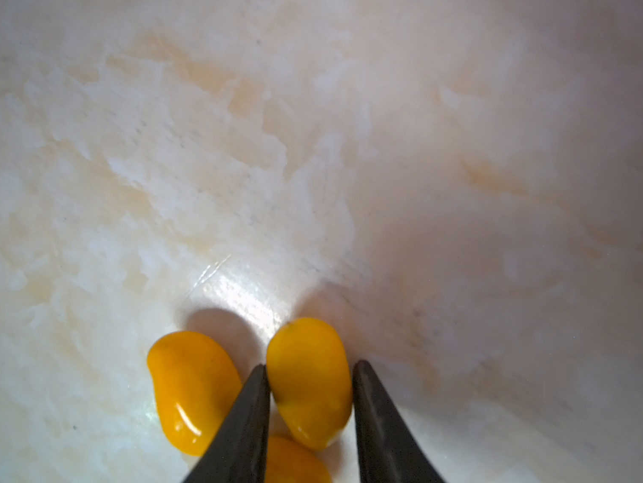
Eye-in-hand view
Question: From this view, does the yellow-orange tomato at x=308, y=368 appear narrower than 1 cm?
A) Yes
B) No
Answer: B

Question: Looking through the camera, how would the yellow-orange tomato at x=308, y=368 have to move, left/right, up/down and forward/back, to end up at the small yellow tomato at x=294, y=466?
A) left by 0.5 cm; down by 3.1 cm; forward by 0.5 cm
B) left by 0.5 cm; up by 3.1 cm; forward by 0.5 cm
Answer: A

